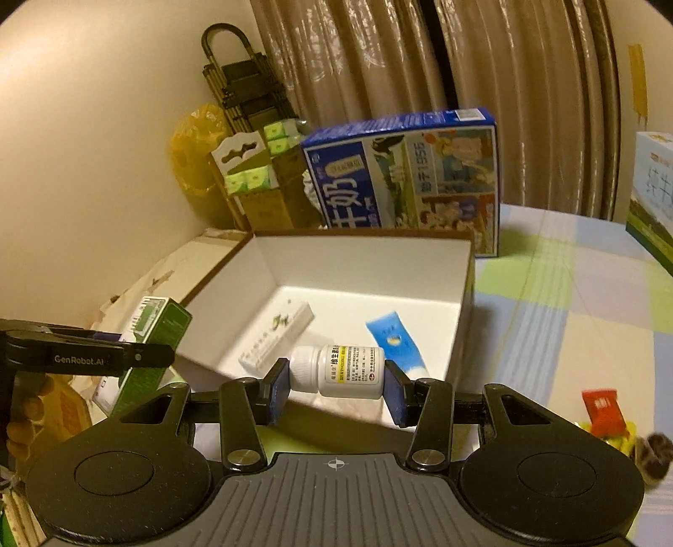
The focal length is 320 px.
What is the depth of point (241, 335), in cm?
48.3
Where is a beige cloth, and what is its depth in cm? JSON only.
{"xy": [347, 59], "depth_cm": 136.4}
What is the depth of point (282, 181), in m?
1.205
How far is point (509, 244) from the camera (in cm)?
47.8
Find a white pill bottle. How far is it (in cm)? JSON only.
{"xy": [335, 371], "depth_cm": 12.9}
